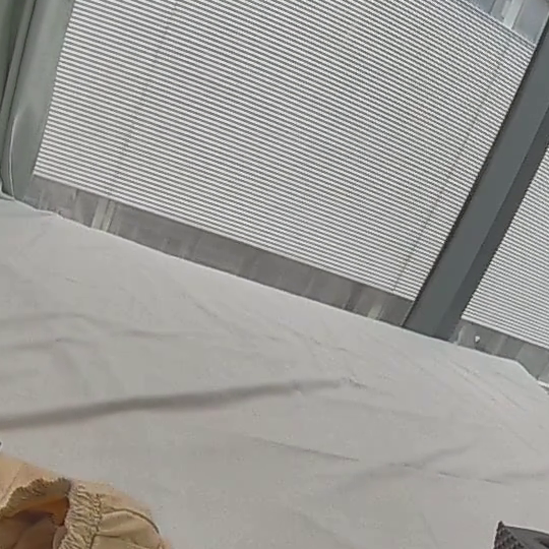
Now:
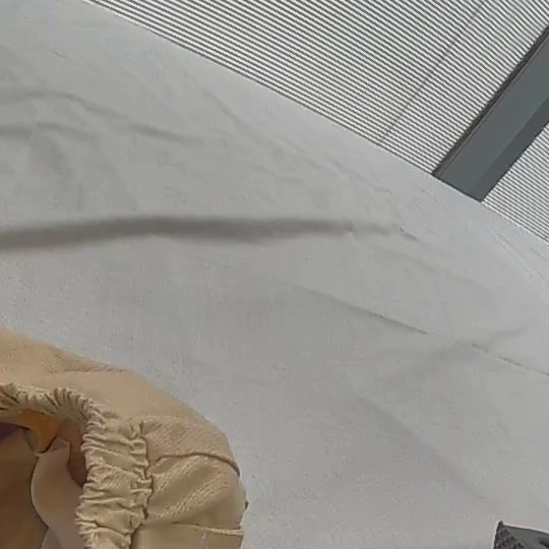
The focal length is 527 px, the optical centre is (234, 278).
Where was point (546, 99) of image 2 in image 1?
[484, 240]
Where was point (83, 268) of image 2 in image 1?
[88, 434]
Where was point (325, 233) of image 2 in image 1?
[275, 393]
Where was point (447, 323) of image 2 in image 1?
[382, 450]
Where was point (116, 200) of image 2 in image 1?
[110, 388]
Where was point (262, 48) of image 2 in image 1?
[234, 243]
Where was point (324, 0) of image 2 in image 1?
[278, 197]
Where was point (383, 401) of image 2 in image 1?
[309, 510]
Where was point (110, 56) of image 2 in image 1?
[107, 274]
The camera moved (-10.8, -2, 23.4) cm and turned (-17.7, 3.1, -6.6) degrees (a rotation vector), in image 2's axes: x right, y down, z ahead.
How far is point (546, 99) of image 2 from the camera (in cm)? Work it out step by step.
Match in image 1: (484, 240)
Lens distortion: too large to triangulate
Estimated depth ≈ 121.6 cm
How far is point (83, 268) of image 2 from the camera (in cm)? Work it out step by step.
Match in image 1: (88, 434)
Lens distortion: too large to triangulate
Estimated depth ≈ 41.6 cm
